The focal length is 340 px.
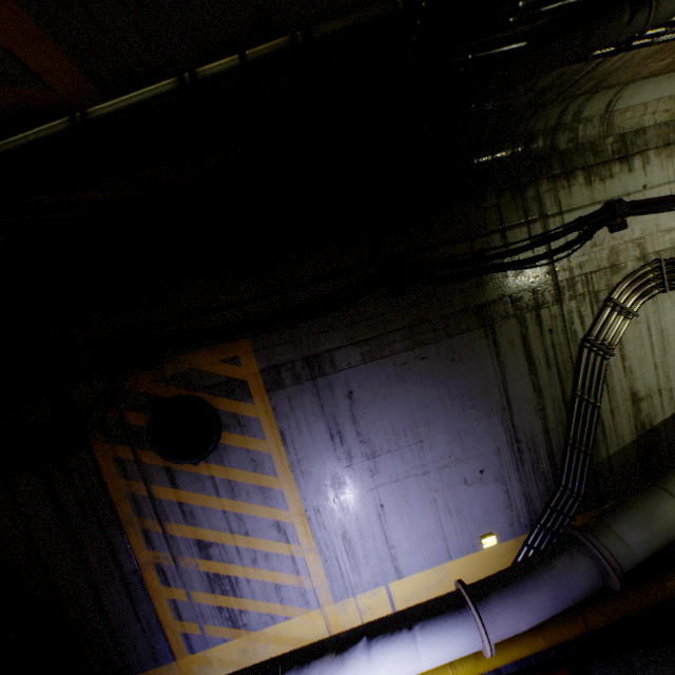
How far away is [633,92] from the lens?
396 cm

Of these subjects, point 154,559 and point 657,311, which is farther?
point 657,311

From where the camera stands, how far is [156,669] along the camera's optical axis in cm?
424

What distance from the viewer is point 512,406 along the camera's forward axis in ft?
14.5

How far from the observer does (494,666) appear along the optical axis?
11.5ft

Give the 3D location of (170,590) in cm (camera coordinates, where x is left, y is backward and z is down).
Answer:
(206, -416, 312)

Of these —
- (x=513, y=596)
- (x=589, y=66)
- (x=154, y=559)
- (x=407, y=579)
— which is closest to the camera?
(x=589, y=66)

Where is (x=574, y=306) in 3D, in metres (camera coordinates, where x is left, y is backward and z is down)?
(-3.09, -4.40, -0.41)

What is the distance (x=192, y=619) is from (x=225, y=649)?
1.95 ft

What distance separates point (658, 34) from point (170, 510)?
6514 mm

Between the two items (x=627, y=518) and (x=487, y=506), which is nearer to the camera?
(x=627, y=518)

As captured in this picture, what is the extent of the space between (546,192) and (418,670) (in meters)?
5.43

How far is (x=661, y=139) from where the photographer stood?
4.32m

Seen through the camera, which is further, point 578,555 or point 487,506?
point 487,506

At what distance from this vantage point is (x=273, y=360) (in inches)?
159

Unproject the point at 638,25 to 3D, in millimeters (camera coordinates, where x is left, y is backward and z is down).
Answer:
(-1905, -2135, -1971)

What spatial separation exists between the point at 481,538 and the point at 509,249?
12.5 feet

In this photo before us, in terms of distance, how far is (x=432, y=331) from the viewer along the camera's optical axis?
4223 mm

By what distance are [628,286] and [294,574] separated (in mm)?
5681

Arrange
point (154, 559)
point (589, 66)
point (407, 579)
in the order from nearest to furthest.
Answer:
point (589, 66) → point (154, 559) → point (407, 579)

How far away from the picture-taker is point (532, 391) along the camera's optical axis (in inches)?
175

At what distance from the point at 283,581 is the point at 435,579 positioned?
2.03m

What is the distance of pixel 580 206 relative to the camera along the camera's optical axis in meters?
4.28
